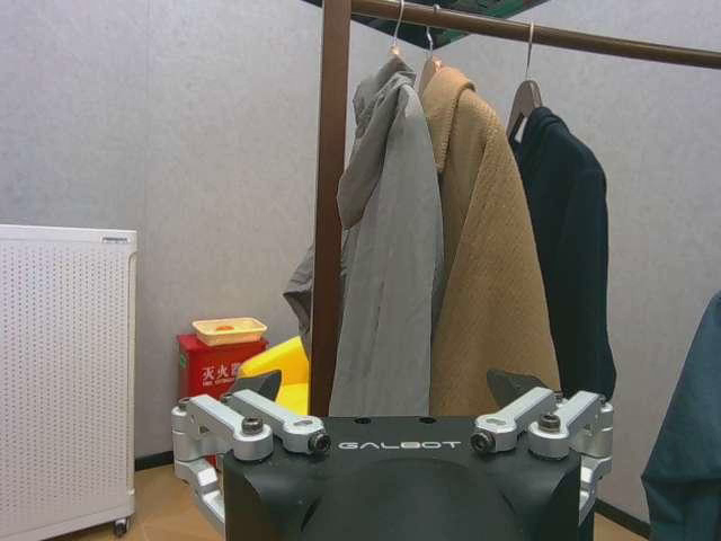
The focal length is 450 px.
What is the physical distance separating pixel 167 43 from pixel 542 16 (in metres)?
1.616

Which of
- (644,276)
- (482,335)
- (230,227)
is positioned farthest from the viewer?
(230,227)

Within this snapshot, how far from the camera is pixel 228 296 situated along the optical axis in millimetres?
2074

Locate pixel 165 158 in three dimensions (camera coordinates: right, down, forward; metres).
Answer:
(-0.819, -0.490, 1.836)

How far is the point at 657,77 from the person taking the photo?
161.7 centimetres

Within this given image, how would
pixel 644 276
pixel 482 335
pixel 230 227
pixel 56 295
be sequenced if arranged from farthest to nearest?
pixel 230 227 > pixel 644 276 > pixel 56 295 > pixel 482 335

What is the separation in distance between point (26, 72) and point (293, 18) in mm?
1111

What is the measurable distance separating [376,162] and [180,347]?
5.527 feet

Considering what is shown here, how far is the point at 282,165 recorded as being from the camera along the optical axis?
2131mm

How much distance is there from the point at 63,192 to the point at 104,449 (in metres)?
0.945

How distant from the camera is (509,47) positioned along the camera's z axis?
2068 millimetres

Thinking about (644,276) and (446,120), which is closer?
(446,120)

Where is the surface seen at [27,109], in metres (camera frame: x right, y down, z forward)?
(-1.184, -0.589, 1.560)

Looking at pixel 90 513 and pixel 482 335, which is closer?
pixel 482 335

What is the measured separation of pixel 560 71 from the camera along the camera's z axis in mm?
1918

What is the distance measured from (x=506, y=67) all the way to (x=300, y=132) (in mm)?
1033

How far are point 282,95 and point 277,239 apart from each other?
67.8cm

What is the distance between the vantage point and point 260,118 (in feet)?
6.697

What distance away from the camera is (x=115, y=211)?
175.5cm

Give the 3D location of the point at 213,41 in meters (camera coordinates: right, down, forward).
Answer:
(-0.634, -1.001, 1.879)

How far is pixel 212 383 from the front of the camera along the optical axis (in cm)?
187.0

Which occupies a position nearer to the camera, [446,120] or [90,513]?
[446,120]

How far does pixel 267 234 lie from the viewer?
213.6 centimetres
